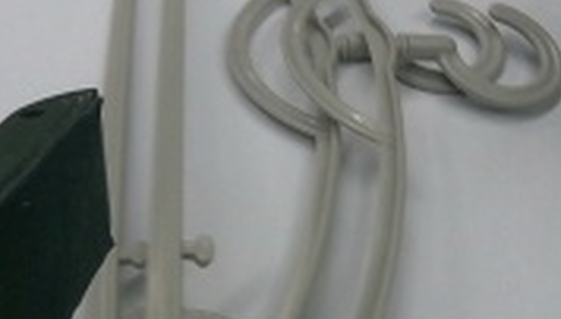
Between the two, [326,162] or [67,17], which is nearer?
[326,162]

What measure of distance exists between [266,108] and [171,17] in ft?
0.28

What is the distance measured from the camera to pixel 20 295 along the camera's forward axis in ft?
0.26

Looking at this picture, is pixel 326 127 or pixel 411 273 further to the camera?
pixel 326 127

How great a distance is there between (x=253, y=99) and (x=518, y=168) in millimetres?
118

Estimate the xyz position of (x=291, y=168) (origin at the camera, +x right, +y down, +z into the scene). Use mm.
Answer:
(5, 3, 284)

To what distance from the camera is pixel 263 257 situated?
0.835 feet

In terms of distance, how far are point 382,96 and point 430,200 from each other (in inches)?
2.35

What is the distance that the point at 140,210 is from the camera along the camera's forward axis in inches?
10.49

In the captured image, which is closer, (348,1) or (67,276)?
(67,276)

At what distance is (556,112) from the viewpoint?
1.027 ft

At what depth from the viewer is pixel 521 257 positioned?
257mm

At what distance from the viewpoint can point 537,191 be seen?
28.0cm

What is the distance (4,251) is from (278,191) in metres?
0.20

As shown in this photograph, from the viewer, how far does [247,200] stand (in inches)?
10.70

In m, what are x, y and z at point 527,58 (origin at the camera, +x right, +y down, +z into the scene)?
(0.126, -0.051, 0.339)

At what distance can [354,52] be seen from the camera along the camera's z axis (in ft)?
1.08

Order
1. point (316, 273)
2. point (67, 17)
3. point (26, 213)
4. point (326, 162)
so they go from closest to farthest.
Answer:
1. point (26, 213)
2. point (316, 273)
3. point (326, 162)
4. point (67, 17)

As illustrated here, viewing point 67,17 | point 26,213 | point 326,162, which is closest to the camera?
point 26,213

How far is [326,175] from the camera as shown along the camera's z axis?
0.28 metres

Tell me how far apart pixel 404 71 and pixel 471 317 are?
0.417 feet

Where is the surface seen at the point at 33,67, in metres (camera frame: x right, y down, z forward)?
(-0.115, -0.043, 0.321)

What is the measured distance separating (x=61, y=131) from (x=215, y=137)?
0.686 ft
